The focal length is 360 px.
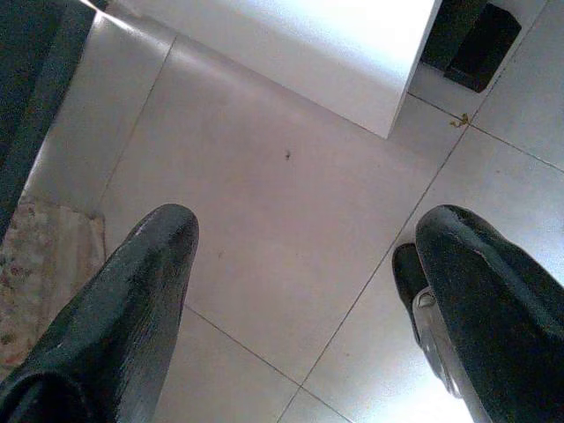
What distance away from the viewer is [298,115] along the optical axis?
656 millimetres

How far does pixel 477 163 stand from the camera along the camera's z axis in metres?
0.59

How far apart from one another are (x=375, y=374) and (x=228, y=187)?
17.27 inches

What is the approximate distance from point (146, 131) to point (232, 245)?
0.31 m

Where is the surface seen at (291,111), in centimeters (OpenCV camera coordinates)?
(1.2, -18.2, 65.9)

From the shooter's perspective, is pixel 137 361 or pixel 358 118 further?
pixel 358 118

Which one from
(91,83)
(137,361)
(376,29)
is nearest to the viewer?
(137,361)

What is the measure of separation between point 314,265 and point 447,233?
0.58 m

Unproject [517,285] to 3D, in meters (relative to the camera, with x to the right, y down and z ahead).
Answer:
(0.042, 0.014, 0.065)

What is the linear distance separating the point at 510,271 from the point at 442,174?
581 mm

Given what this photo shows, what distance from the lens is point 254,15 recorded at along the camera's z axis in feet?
1.12

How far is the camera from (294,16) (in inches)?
11.57

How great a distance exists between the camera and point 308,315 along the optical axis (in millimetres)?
665

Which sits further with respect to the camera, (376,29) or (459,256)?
(376,29)

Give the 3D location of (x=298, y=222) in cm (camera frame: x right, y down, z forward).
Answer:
(2.5, 2.2, 66.4)

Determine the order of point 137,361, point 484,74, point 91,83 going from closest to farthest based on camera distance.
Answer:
point 137,361, point 484,74, point 91,83

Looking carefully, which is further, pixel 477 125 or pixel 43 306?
pixel 43 306

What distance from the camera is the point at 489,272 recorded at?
2.79 inches

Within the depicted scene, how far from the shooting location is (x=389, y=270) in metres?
0.62

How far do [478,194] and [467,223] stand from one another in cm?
57.3

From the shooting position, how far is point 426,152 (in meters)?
0.60

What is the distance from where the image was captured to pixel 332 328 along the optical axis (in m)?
0.65

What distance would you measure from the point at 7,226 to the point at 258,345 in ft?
2.19
